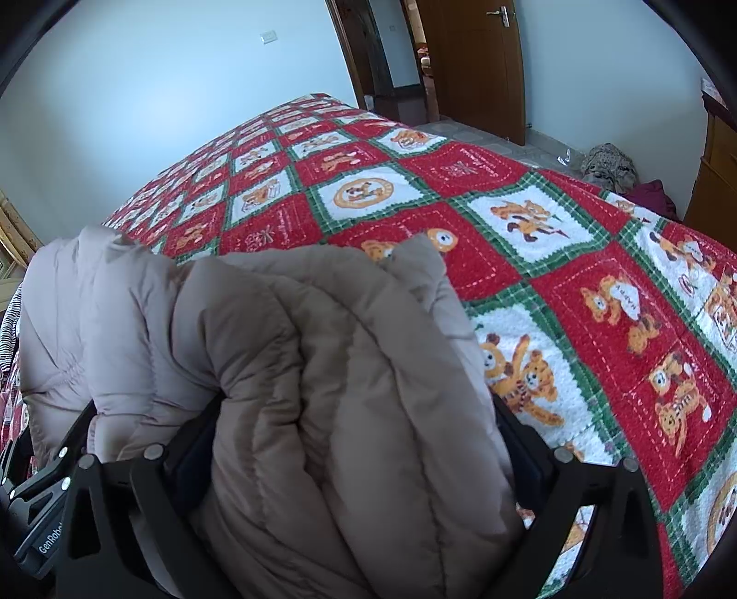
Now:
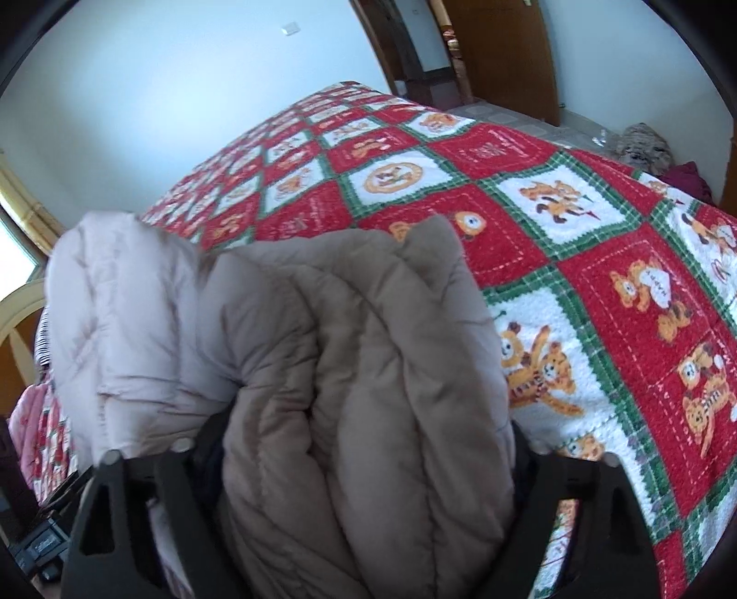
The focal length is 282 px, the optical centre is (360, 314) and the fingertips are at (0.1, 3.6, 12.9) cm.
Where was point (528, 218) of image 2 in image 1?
[499, 237]
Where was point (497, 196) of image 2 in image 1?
[469, 214]
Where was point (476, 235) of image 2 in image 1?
[448, 252]
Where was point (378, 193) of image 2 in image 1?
[348, 208]
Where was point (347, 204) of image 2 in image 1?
[317, 219]
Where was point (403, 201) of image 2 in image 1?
[374, 217]
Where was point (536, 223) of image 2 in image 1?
[508, 242]
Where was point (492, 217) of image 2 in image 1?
[463, 235]
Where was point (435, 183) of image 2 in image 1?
[405, 199]
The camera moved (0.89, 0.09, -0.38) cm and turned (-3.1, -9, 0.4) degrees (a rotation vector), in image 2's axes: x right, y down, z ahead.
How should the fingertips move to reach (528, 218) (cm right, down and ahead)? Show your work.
Match in image 1: (499, 237)
Lens distortion: too large to triangulate
Estimated depth: about 15.1 cm
Right of the camera: about 10.9 cm
Down from the camera: about -6.2 cm
Offset = (right, down, depth) - fingertips = (10.9, -6.2, 15.1) - (0.1, 3.6, 12.9) = (10.8, -9.8, 2.2) cm
Is that point where the fingertips would close? no
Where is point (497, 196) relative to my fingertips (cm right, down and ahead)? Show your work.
Match in image 1: (469, 214)
Lens distortion: too large to triangulate
Estimated depth: about 17.1 cm
Right of the camera: about 9.8 cm
Down from the camera: about -8.4 cm
Offset = (right, down, depth) - fingertips = (9.8, -8.4, 17.1) - (0.1, 3.6, 12.9) = (9.7, -12.0, 4.2) cm
Is that point where the fingertips would close? no
